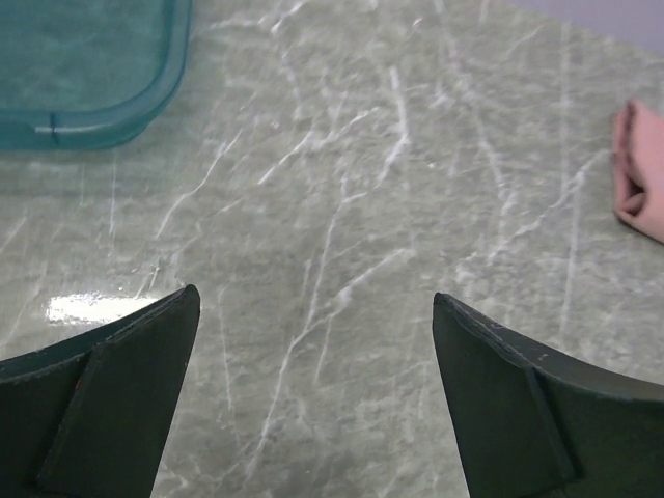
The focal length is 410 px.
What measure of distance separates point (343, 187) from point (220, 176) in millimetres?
120

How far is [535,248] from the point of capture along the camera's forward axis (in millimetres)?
472

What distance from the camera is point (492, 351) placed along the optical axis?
0.09 meters

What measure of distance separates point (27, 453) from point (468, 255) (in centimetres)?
42.0

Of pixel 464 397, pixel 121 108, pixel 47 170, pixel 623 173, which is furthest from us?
pixel 623 173

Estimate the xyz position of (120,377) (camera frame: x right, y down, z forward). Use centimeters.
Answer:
(-5.0, 3.0, 9.5)

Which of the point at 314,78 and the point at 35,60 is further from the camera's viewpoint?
the point at 314,78

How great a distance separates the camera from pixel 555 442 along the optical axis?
6.8cm

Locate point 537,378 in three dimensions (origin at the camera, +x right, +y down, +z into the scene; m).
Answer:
(0.039, 0.024, 0.076)

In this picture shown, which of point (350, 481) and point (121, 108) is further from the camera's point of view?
point (350, 481)

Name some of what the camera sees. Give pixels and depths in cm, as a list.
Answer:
- t-shirt (641,171): 53.2 cm

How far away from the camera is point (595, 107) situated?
23.14 inches

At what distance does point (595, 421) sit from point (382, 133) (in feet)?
1.36

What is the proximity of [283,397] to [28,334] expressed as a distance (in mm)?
194

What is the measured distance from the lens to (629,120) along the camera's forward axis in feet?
1.90

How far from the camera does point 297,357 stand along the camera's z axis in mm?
347

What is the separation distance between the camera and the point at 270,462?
31.8 cm

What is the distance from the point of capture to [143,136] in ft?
1.16
